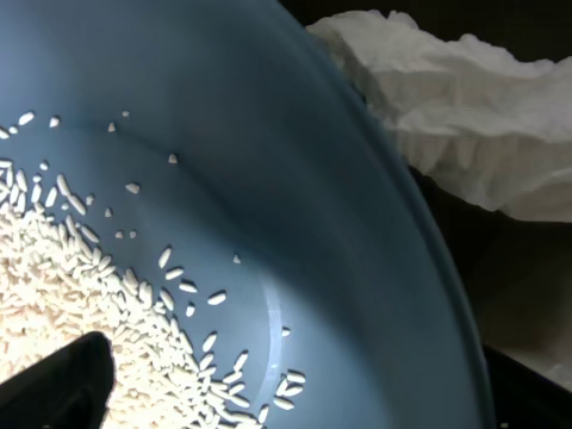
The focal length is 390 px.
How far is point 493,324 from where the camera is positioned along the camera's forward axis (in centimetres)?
9.6

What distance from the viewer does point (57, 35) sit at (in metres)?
0.09

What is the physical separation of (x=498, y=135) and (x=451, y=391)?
5.2 cm

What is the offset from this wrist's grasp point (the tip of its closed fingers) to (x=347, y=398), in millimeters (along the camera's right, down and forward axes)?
(21, 15, 8)

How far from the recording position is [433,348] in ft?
0.27

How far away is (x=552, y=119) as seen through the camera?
0.07 metres

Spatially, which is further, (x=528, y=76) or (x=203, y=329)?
(x=203, y=329)

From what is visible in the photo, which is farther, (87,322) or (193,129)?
(87,322)

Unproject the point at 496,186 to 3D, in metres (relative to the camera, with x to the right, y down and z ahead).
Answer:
(0.037, -0.005, 0.070)

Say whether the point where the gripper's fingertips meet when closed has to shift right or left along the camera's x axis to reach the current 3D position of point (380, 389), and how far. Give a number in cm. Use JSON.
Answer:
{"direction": "right", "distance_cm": 2.8}

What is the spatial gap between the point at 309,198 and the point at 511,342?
0.205 feet

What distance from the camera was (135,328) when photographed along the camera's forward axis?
0.373ft

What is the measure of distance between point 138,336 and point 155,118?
0.07 m

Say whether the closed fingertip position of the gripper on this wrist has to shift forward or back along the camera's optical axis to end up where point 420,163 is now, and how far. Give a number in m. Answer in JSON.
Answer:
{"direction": "back", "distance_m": 0.022}

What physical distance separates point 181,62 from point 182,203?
0.04 meters

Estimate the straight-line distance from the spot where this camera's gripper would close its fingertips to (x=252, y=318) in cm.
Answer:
1.4

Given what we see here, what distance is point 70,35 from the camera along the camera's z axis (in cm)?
9.1

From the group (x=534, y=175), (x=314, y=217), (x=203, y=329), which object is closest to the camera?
(x=534, y=175)

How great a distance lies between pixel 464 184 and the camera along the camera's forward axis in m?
0.07

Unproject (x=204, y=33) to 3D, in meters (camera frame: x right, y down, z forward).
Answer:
(-0.017, -0.037, 0.078)

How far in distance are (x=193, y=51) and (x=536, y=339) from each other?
104 millimetres

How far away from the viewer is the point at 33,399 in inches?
2.66

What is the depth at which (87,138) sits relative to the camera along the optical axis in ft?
0.34

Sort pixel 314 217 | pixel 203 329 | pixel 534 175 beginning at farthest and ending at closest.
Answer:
pixel 203 329 → pixel 314 217 → pixel 534 175

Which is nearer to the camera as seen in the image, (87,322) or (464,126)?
(464,126)

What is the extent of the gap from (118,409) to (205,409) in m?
0.03

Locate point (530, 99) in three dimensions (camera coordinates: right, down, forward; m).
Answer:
(0.042, -0.020, 0.068)
